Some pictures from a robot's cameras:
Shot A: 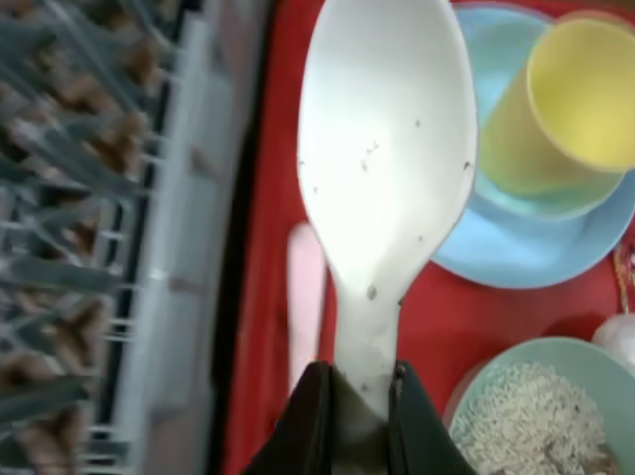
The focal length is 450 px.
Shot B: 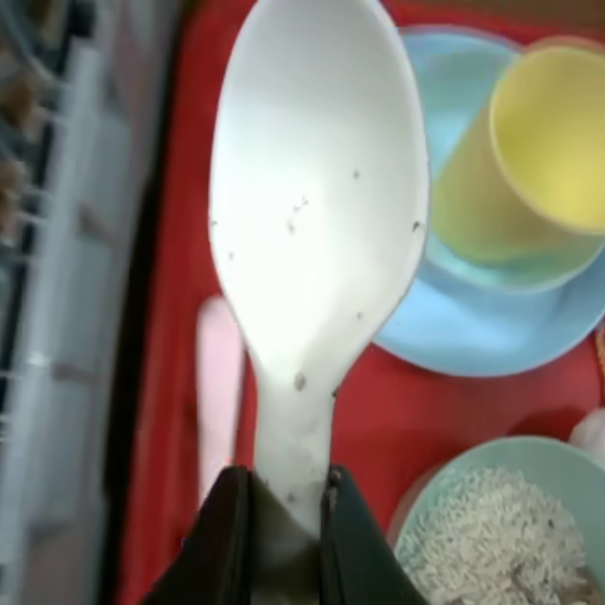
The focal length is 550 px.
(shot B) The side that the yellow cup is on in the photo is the right.
